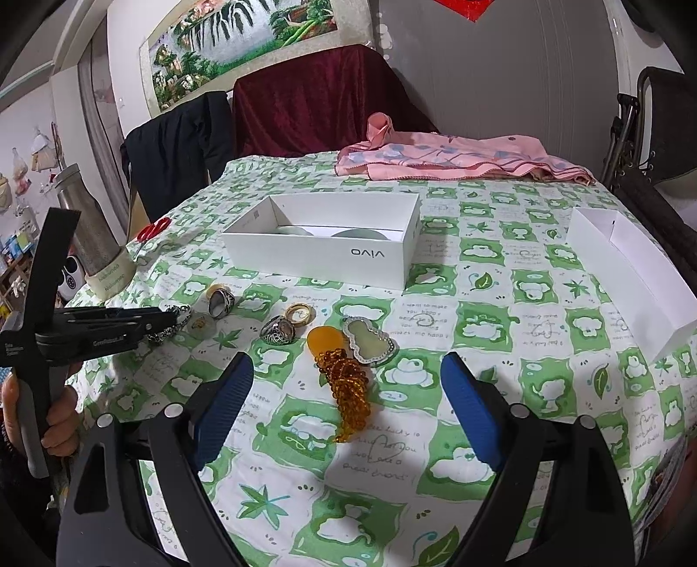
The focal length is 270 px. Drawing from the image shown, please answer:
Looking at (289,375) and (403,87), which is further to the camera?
(403,87)

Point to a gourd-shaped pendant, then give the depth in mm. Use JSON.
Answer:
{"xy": [369, 345], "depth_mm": 173}

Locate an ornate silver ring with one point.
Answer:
(278, 335)

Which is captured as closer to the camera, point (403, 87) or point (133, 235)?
point (403, 87)

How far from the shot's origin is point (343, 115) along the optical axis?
552 mm

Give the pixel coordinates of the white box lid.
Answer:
(632, 271)

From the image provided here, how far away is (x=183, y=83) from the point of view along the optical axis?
76.8 cm

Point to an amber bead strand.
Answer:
[346,388]

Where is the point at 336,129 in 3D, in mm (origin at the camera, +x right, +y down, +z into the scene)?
(-22, -380, 578)

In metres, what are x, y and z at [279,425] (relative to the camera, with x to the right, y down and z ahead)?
(-0.039, 0.081, 0.137)

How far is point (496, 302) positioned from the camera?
18.3cm

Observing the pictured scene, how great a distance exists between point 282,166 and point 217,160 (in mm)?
395

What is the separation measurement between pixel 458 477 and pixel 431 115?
0.839 m

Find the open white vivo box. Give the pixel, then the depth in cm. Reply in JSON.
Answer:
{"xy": [323, 257], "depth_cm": 22.2}

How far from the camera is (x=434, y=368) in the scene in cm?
15.3

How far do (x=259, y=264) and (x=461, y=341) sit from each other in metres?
0.196

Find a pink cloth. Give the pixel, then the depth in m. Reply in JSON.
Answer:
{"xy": [458, 159], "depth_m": 0.411}

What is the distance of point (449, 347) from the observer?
162 millimetres

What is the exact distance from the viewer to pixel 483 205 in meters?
0.307

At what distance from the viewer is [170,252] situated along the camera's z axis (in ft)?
1.113

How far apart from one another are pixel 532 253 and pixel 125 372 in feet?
1.338

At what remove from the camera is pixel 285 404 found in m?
0.149
